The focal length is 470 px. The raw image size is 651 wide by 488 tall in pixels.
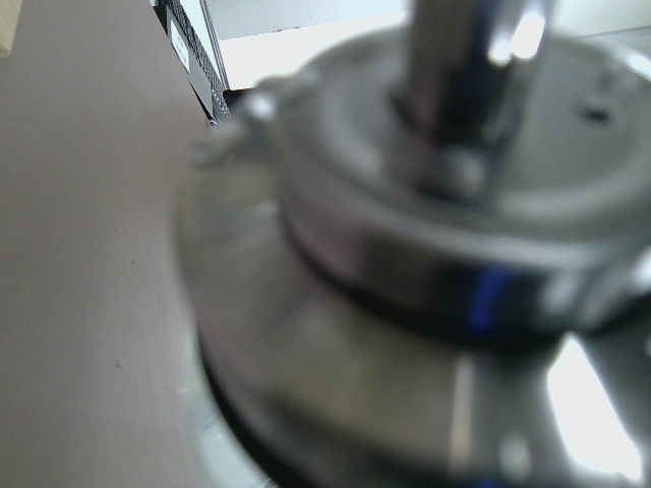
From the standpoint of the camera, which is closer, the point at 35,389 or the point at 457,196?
the point at 457,196

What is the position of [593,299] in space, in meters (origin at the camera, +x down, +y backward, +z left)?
(0.025, -0.206, -0.117)

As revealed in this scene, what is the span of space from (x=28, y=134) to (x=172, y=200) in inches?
9.66

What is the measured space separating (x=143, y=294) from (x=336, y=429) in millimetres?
339

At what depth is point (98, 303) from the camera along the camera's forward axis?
356 millimetres

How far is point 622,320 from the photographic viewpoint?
20.5cm

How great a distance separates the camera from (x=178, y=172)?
586 millimetres

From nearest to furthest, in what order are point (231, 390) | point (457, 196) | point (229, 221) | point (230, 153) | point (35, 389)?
point (231, 390), point (229, 221), point (457, 196), point (230, 153), point (35, 389)

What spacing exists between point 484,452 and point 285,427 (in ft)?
0.201

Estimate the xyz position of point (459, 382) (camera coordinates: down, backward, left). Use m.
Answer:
(0.046, -0.153, -0.043)

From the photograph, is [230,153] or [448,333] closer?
[448,333]

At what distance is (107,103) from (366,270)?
337 millimetres

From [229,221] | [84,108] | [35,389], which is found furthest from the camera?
[84,108]

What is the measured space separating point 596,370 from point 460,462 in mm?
70

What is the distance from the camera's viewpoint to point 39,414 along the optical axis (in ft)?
0.902

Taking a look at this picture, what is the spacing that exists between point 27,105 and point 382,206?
253 mm

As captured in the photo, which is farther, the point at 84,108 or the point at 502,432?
the point at 84,108

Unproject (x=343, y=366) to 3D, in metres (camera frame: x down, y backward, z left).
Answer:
(0.041, -0.154, -0.005)

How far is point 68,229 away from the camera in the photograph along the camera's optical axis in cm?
33.3

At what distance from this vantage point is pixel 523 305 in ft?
0.653

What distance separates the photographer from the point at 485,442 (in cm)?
14.0

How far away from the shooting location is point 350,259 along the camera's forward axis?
19.6cm

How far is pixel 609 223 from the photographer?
224 millimetres
